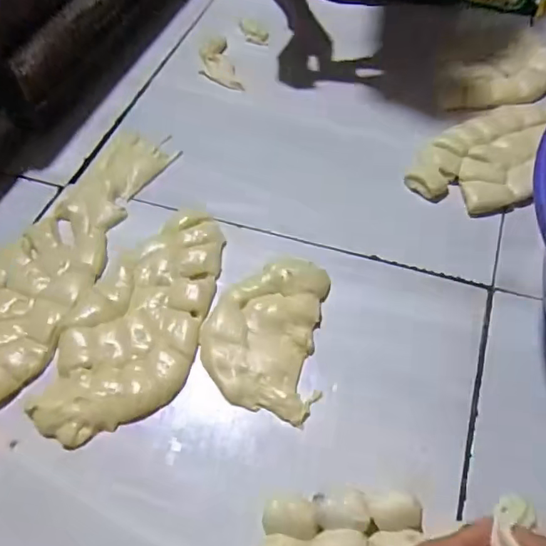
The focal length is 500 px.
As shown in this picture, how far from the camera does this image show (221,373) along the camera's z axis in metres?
0.453

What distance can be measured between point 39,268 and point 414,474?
41.9cm

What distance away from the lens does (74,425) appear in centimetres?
43.0

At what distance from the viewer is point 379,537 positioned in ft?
1.198

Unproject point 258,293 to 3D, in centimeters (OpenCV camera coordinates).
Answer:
(-1.5, 2.0, 49.3)

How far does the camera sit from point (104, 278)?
20.42 inches

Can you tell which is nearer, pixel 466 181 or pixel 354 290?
pixel 354 290

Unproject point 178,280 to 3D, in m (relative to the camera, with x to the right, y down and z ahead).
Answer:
(-0.097, 0.007, 0.510)

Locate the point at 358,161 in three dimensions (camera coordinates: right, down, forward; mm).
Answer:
(104, -136, 607)

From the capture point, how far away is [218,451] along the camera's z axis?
426 millimetres

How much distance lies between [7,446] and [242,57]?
58.4cm

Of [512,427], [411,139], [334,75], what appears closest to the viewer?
[512,427]

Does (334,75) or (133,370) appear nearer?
(133,370)

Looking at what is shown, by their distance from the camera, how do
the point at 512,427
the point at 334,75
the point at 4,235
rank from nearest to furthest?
1. the point at 512,427
2. the point at 4,235
3. the point at 334,75

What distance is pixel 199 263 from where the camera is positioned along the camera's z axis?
0.520 m

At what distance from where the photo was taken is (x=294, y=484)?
0.409 meters

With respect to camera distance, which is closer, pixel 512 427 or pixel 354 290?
pixel 512 427

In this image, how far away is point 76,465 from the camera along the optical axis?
0.420 meters

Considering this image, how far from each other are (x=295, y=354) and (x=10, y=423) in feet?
0.852

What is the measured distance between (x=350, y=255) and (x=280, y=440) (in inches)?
7.77

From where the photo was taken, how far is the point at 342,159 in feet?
1.998

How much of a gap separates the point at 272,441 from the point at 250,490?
43 millimetres

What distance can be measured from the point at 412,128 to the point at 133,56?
43.4 cm
